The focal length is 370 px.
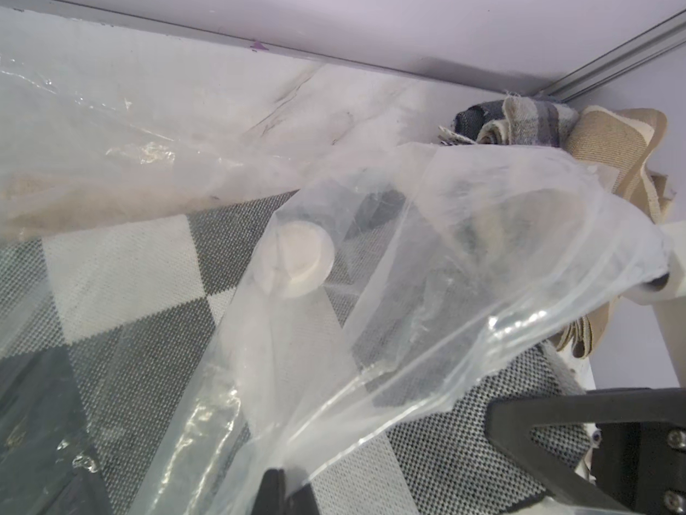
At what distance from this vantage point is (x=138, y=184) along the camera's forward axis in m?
0.236

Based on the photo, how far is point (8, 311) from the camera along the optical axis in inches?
7.03

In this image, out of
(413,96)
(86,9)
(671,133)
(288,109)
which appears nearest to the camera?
(86,9)

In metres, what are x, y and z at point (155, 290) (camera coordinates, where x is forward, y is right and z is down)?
(0.229, -0.126, 0.021)

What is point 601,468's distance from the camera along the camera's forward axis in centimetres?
17.7

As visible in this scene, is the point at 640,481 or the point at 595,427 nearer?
the point at 640,481

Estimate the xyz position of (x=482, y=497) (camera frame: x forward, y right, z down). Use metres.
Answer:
(0.171, 0.062, 0.102)

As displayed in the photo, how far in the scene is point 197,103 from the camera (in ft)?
0.898

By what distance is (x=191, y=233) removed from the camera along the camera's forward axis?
0.825 ft

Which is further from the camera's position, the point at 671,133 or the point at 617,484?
the point at 671,133

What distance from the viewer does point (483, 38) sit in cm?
43.6

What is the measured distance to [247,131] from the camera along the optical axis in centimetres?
29.7

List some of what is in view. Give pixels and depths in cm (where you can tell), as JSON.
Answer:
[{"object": "scarf", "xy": [122, 320], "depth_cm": 21.3}, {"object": "bag", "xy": [424, 309]}, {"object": "round white valve cap", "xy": [297, 259]}]

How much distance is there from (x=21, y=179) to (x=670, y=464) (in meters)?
0.340

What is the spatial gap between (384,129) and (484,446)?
12.04 inches

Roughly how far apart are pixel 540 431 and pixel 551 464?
13 mm

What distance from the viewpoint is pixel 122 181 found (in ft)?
0.754

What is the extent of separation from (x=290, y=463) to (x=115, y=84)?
0.254 meters
